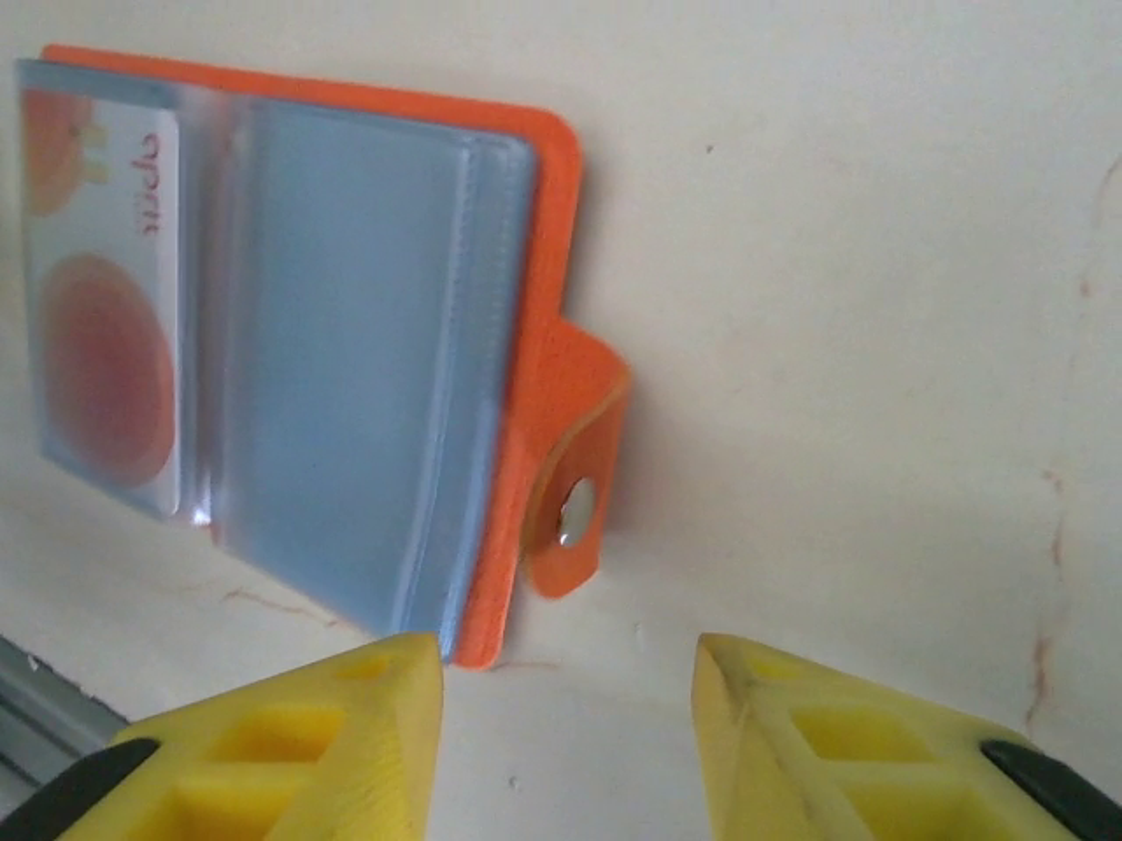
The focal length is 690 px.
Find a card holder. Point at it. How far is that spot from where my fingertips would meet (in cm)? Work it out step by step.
Where the fingertips would meet: pixel (567, 666), depth ≈ 9.4 cm
Card holder: pixel (383, 430), depth ≈ 12.4 cm
Ahead = object depth − fingertip depth = 12.4 − 9.4 = 3.0 cm
Right of the fingertips ≈ -3.3 cm
Down from the fingertips ≈ -3.2 cm
Distance = √(ahead² + right² + down²) = √(3.0² + (-3.3)² + (-3.2)²) = 5.5 cm
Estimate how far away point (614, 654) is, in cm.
12.6
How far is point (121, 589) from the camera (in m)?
0.199
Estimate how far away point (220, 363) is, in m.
0.142
